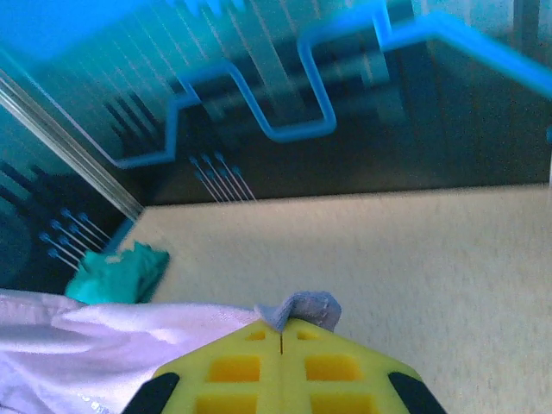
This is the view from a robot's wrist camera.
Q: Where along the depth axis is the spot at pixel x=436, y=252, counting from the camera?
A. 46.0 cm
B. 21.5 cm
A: A. 46.0 cm
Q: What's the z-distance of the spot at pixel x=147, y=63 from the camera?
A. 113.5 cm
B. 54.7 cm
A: B. 54.7 cm
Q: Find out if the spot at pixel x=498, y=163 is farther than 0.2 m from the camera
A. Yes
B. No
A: A. Yes
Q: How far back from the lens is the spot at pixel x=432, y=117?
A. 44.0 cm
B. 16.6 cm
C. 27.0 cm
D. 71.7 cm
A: A. 44.0 cm
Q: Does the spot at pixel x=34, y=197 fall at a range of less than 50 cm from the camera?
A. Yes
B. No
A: B. No
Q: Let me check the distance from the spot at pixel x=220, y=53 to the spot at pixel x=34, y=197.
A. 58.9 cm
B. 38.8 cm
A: A. 58.9 cm
